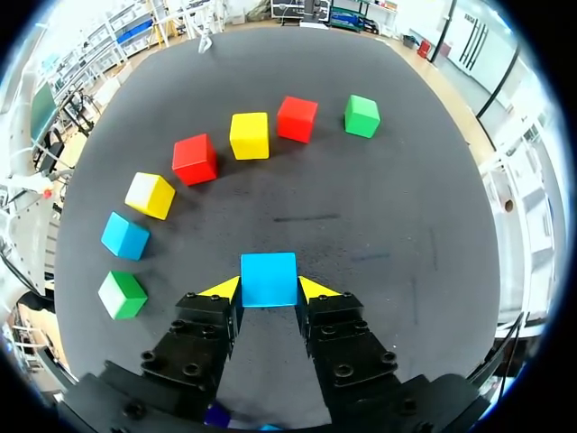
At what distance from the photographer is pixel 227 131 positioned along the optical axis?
0.18 meters

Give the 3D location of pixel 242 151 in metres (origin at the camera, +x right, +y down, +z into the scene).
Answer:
(-0.028, -0.051, 0.156)

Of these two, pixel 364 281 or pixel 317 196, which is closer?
pixel 364 281

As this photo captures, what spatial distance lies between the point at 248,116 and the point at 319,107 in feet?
0.30

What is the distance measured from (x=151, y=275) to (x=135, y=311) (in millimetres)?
40

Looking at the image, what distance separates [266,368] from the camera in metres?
0.11

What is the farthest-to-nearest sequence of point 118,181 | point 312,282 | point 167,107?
point 167,107 → point 118,181 → point 312,282

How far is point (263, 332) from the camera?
0.388 ft

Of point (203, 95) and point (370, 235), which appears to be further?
point (203, 95)

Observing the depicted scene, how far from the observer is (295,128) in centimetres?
15.9

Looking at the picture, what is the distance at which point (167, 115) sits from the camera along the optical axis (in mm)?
196

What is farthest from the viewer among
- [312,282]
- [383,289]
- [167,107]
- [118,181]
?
[167,107]

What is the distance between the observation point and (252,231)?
5.70 inches

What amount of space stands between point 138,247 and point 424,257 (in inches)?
10.08

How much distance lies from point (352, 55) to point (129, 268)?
46.2cm

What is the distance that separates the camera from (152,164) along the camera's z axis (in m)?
0.17

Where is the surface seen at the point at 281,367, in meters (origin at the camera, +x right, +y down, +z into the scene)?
(0.004, 0.119, 0.107)

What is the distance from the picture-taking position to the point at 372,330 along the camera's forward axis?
0.376 feet

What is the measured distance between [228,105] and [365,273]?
0.22 meters

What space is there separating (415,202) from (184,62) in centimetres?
43.2

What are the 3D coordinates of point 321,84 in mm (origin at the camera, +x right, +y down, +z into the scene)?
(60, -168, 208)

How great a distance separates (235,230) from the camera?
0.476 feet

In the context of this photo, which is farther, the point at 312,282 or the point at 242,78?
the point at 242,78
